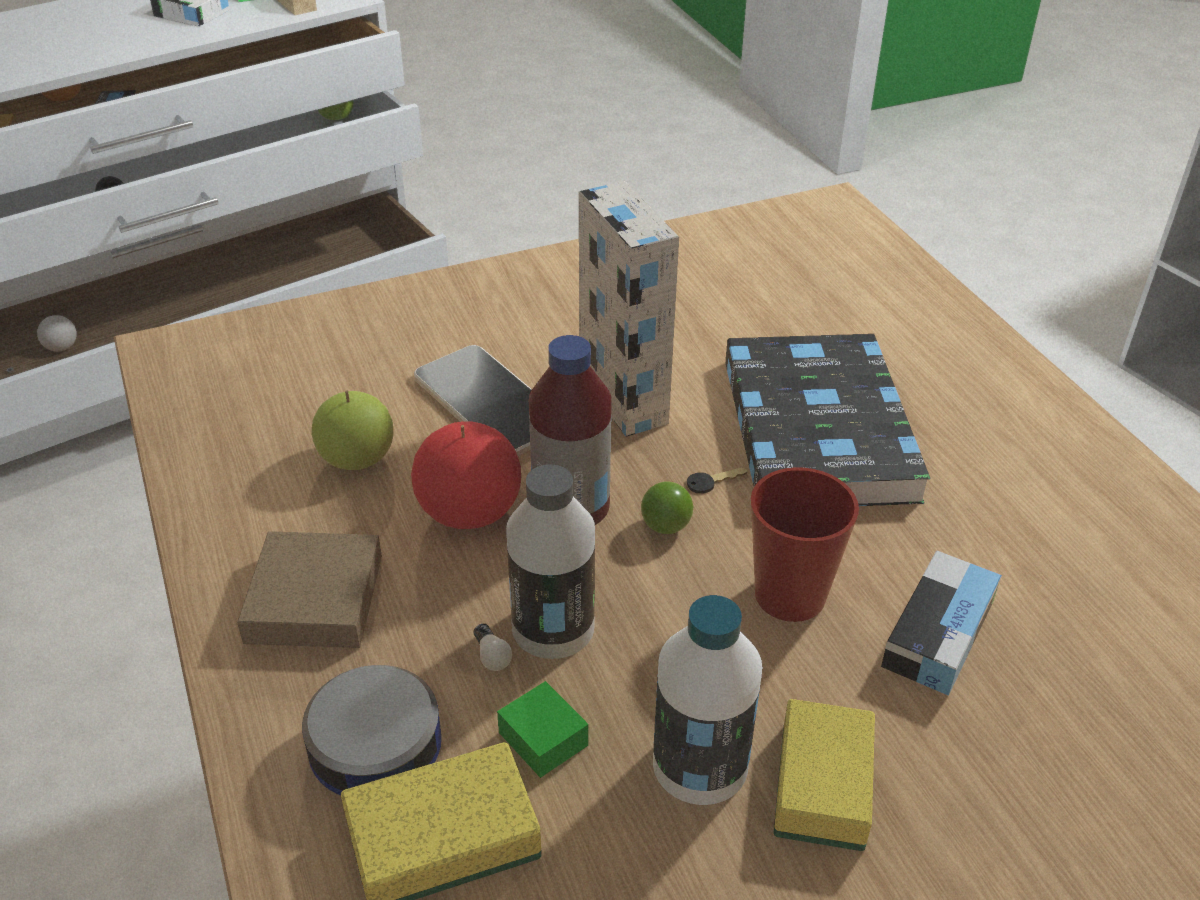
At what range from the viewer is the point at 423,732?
0.781 m

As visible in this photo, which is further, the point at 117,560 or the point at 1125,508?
the point at 117,560

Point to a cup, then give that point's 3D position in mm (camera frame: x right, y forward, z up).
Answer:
[794, 561], at (131, 847, -75)

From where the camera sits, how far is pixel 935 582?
2.915ft

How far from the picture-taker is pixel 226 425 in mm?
1058

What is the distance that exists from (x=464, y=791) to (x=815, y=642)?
0.274 meters

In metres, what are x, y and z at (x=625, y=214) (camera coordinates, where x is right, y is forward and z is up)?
(0.020, 0.966, 0.180)

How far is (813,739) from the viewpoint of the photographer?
2.577 feet

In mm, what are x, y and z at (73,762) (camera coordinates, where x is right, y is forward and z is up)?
(-650, 1556, -386)

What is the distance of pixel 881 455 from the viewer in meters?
0.993

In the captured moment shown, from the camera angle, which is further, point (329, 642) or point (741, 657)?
point (329, 642)

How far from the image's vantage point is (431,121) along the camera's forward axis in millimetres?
2867

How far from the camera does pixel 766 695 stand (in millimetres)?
848

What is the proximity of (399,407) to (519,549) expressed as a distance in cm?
30.8

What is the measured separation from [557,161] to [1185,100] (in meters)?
1.508

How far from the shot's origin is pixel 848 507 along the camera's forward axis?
2.844 ft

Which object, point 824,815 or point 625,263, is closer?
point 824,815

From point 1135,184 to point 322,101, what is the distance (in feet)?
5.648
